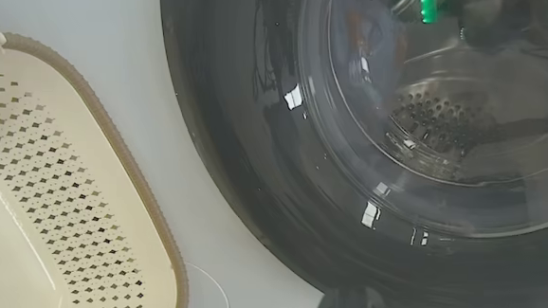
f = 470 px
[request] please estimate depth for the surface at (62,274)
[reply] The surface at (62,274) sits about 51.1 cm away.
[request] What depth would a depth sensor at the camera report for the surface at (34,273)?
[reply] 50.0 cm.
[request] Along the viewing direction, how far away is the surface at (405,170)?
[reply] Looks like 39.6 cm.
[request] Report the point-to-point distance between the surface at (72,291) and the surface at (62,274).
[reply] Best guess: 2.1 cm.
